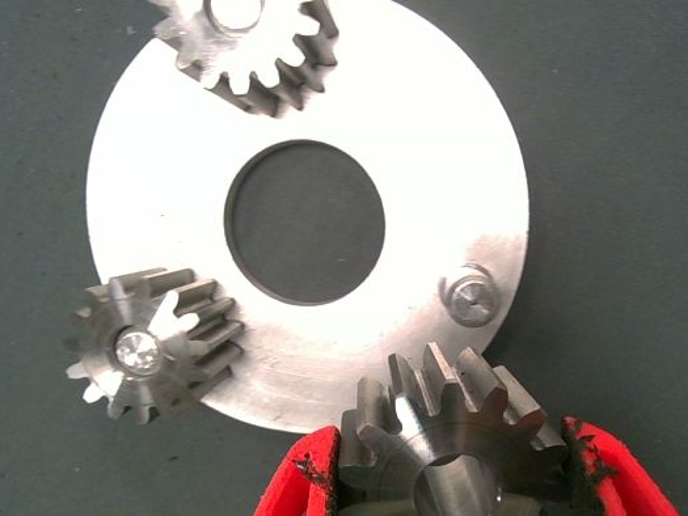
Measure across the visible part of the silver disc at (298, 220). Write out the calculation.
Physical size ≈ 14.0 cm
Opposite edges: (97, 266), (524, 169)
Apparent size = √((524 − 97)² + (266 − 169)²) = 438 px
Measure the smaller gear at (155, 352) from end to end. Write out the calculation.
Physical size ≈ 4.0 cm
Opposite edges: (126, 276), (177, 407)
Apparent size = √((177 − 126)² + (407 − 276)²) = 141 px
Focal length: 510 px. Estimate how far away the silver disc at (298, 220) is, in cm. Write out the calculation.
Depth = focal length × physical size / apparent size = 510 × 14.0 / 438 = 16.3 cm
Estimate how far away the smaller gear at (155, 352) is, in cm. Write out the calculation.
Depth = focal length × physical size / apparent size = 510 × 4.0 / 141 = 14.5 cm
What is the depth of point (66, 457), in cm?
18.1
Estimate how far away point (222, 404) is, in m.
0.169
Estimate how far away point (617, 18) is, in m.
0.152
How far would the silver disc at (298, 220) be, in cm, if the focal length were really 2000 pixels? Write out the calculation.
Depth = focal length × physical size / apparent size = 2000 × 14.0 / 438 = 63.9 cm
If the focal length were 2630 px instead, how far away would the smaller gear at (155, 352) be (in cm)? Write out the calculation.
Depth = focal length × physical size / apparent size = 2630 × 4.0 / 141 = 74.6 cm
